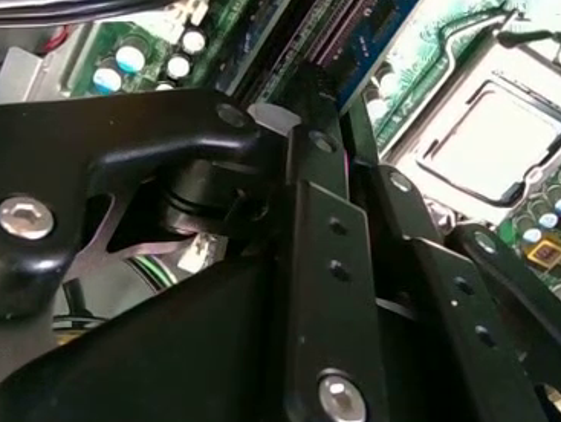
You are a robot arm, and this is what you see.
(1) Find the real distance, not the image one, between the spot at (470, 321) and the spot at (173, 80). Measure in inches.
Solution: 4.2 in
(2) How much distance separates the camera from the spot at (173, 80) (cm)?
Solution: 16.5 cm
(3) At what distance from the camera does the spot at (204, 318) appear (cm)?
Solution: 8.1 cm
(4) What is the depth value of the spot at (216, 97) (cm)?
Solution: 12.0 cm
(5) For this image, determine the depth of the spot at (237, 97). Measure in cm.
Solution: 16.5 cm
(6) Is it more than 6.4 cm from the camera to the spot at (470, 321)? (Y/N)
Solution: Y
